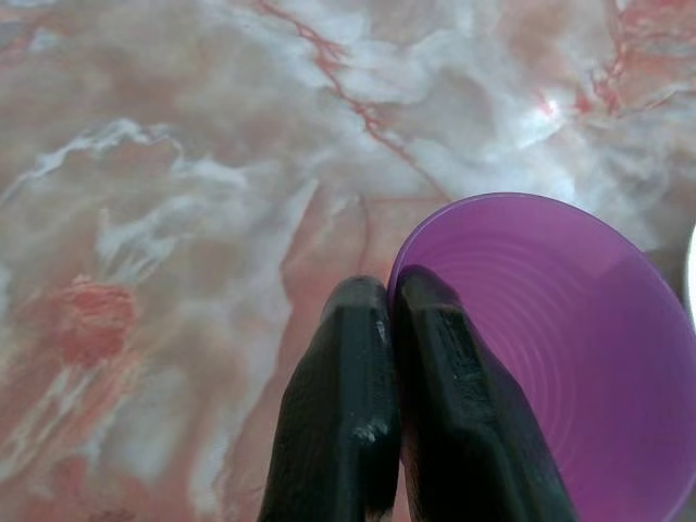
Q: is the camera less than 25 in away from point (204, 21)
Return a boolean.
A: true
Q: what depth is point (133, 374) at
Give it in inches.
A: 7.2 in
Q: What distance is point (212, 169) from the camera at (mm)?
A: 234 mm
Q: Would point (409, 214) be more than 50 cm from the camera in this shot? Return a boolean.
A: false
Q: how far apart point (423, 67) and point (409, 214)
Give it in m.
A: 0.113 m
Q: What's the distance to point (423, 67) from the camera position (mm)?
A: 278 mm
